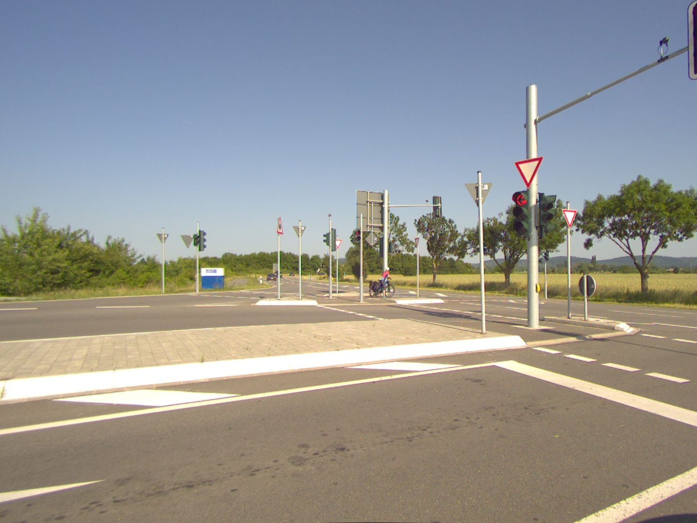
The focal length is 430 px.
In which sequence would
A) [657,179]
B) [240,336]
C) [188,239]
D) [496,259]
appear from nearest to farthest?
1. [240,336]
2. [188,239]
3. [657,179]
4. [496,259]

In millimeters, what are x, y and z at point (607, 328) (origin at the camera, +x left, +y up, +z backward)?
(-6311, -1563, -10081)

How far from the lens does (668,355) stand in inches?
277

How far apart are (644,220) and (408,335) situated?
36.8 meters

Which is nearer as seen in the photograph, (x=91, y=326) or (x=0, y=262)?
(x=91, y=326)

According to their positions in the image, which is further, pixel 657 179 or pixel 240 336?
pixel 657 179

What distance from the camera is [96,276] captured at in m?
33.1

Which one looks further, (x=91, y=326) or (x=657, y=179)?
(x=657, y=179)

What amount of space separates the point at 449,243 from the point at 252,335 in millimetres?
48611

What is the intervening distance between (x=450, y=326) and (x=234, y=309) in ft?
24.8

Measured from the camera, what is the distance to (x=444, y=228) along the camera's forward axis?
56.2m

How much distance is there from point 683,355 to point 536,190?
5.15m

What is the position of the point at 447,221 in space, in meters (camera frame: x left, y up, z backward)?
(-13.15, 5.08, -56.24)

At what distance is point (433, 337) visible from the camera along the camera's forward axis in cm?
759

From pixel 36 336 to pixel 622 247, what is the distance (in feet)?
122

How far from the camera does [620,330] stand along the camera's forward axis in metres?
9.88

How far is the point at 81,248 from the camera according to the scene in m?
34.0

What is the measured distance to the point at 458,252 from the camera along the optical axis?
50854mm

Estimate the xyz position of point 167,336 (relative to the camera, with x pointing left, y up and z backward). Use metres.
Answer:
(3.15, -1.26, -7.71)

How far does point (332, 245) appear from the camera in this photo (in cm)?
2275

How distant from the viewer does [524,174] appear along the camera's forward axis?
10.9m

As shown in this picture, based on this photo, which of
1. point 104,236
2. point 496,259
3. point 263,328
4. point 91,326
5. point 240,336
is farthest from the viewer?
point 496,259

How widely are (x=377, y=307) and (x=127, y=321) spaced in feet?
27.0
